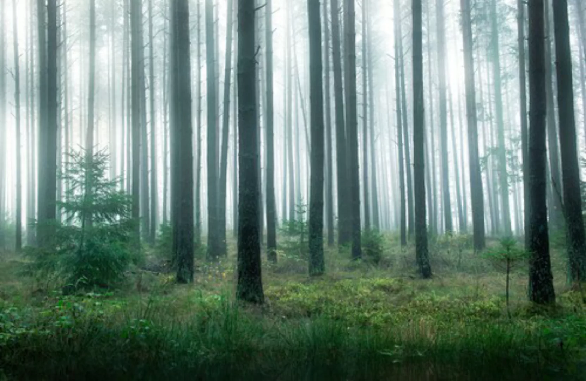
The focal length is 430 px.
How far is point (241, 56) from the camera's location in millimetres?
7895

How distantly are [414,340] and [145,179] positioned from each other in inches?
717

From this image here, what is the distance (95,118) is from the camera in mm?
40000

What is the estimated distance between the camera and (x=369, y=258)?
46.2 feet

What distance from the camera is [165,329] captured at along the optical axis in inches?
209

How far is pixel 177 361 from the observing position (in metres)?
5.02

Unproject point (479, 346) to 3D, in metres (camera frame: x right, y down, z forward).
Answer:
(2.27, 1.90, 5.23)

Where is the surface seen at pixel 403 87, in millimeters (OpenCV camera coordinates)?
(5224, -4890, 20328)

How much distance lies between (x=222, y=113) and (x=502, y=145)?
17304 millimetres

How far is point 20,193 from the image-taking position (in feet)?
67.5

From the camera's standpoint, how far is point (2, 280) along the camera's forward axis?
1068cm

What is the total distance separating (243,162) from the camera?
770 centimetres

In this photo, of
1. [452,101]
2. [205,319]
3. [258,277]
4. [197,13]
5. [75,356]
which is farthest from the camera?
[452,101]

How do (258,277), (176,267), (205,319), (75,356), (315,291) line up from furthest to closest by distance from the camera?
1. (176,267)
2. (315,291)
3. (258,277)
4. (205,319)
5. (75,356)

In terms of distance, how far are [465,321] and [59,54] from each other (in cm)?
2430

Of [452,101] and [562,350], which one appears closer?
[562,350]

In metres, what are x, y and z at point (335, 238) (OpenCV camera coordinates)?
(2.22, 2.49, 22.17)

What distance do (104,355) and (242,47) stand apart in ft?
18.1

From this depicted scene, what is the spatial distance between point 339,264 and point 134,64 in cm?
1182

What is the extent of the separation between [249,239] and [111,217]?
3.99 m

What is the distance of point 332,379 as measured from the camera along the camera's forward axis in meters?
4.59

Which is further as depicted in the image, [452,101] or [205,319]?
[452,101]

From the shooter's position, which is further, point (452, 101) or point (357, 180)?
point (452, 101)
